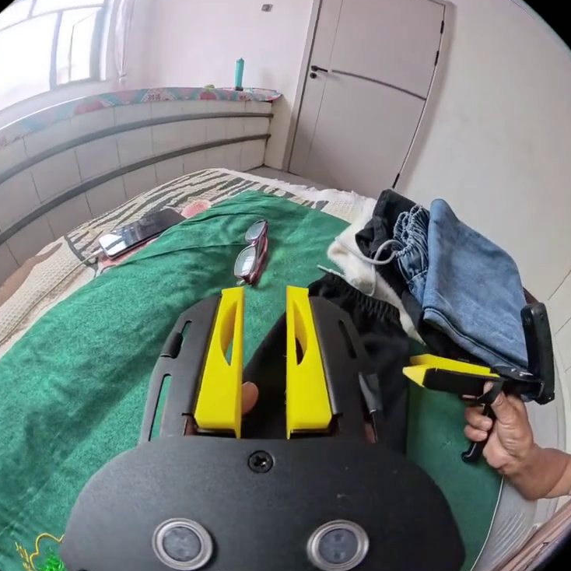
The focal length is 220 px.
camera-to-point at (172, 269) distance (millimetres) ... 327
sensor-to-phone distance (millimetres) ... 391
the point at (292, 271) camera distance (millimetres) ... 395
